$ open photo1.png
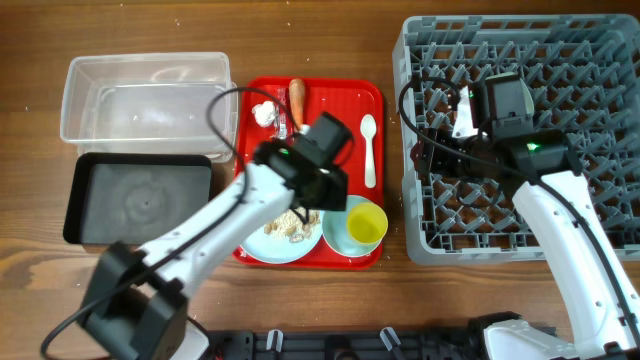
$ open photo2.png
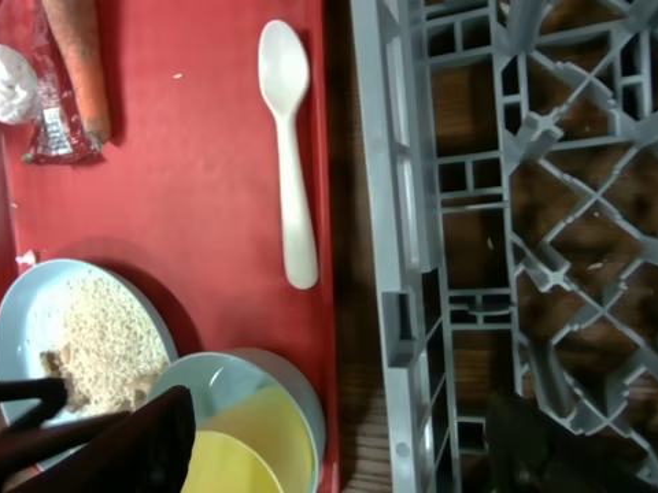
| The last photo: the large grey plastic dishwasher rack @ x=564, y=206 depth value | 0.23 meters |
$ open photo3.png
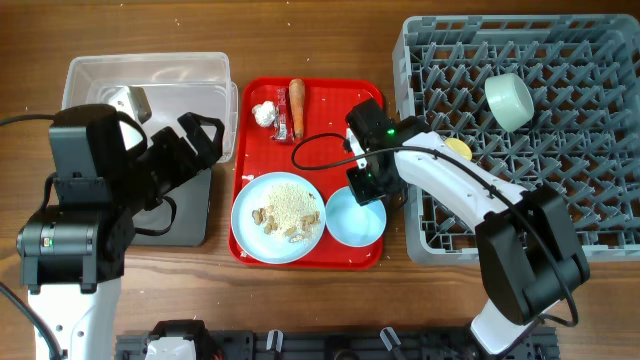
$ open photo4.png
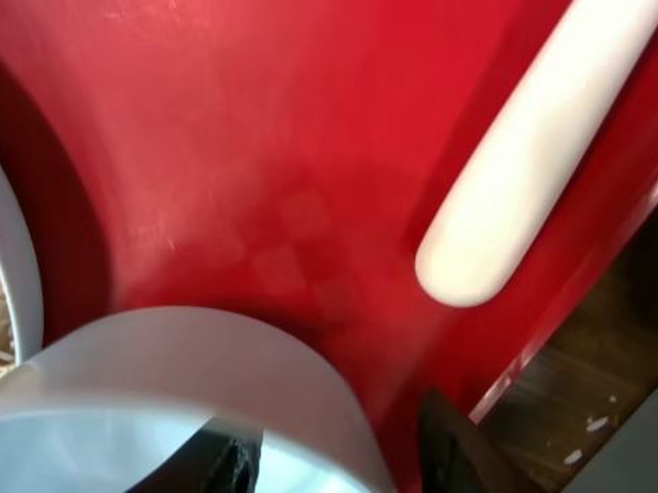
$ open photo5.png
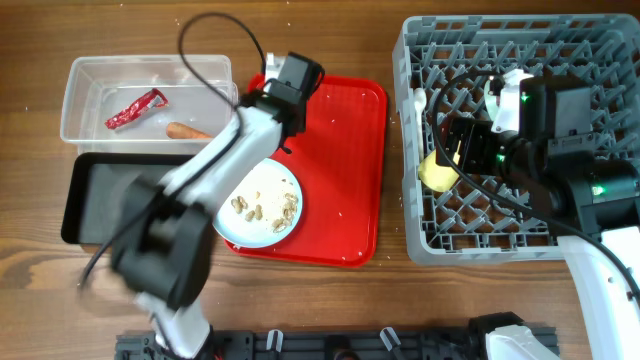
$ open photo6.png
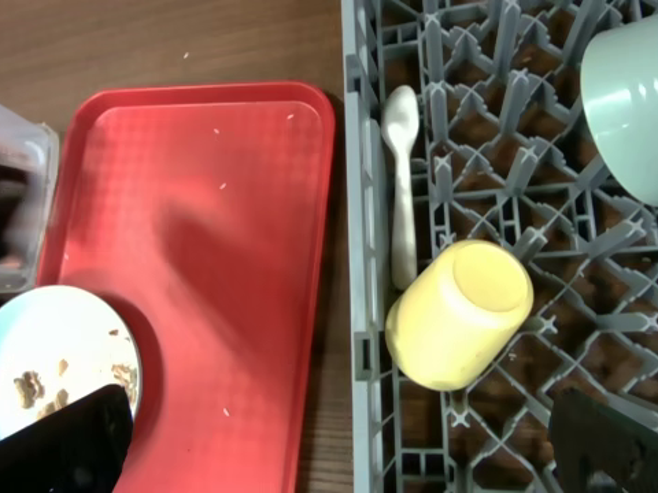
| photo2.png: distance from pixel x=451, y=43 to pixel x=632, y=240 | 0.14 meters |
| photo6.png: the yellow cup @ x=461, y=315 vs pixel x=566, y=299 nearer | the yellow cup @ x=461, y=315 |
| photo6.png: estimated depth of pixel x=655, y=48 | 0.23 meters |
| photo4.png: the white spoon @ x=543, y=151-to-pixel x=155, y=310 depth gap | 0.04 meters |
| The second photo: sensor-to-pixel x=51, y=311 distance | 0.35 meters |
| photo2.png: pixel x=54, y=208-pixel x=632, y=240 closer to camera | pixel x=632, y=240 |
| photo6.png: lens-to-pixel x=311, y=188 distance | 0.40 meters |
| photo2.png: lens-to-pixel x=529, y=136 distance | 0.21 meters |
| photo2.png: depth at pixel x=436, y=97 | 0.24 meters |
